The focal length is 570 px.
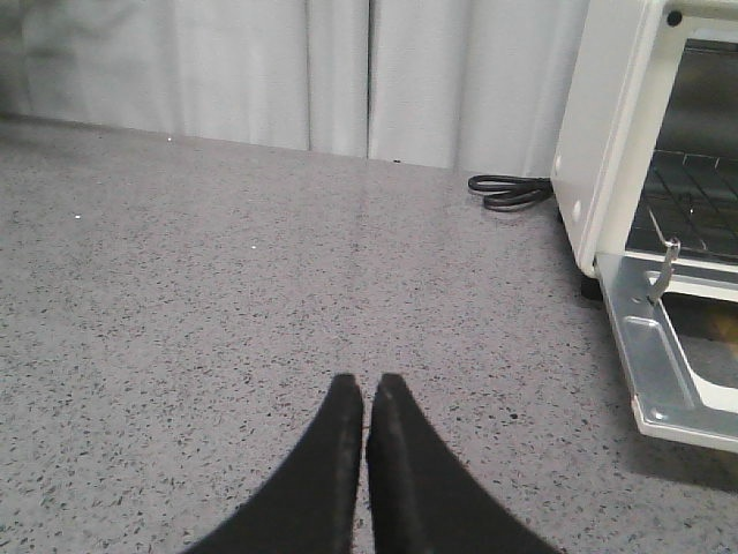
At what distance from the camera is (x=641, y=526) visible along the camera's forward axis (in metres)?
0.238

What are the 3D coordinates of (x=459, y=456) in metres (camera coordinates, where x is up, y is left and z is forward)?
(-0.094, -0.042, 0.266)

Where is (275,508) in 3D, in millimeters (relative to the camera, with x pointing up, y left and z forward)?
(-30, 11, 68)

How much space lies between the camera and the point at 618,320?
31.1 cm

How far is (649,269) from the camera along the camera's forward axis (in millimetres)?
361

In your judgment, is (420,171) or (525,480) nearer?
(525,480)

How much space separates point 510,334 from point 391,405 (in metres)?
0.279

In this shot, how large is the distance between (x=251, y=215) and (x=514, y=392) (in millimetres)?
289

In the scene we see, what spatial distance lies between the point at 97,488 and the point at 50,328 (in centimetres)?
13.4

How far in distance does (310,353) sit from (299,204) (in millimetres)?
231

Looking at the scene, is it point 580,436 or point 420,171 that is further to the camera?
point 420,171

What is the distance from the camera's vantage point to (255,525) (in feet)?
0.210

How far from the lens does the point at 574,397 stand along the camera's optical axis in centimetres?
30.9

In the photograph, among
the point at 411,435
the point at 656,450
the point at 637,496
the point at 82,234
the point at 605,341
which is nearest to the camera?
the point at 411,435

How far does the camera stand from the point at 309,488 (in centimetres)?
7.3

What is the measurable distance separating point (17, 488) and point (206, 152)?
47.0 centimetres

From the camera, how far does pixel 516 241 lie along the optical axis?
19.34 inches

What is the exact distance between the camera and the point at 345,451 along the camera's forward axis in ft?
0.268

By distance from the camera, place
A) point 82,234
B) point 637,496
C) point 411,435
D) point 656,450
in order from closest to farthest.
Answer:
point 411,435 → point 637,496 → point 656,450 → point 82,234

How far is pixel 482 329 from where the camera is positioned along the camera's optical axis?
1.193 ft

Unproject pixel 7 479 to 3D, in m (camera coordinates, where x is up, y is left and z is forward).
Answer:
(-0.094, 0.152, 0.240)

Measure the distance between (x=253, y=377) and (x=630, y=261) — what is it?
0.247 metres

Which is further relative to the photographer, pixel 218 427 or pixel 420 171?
pixel 420 171
